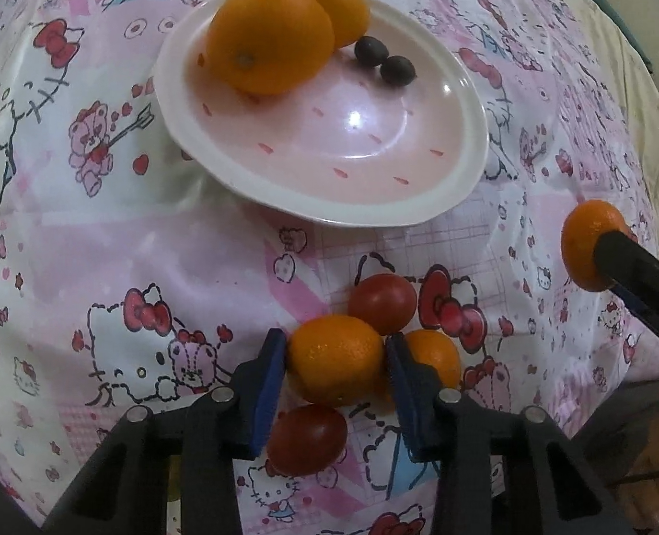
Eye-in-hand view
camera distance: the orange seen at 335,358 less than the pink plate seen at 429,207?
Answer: yes
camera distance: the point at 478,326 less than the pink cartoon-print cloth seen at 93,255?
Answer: no
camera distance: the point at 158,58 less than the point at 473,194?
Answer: yes
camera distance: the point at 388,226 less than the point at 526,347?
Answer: yes
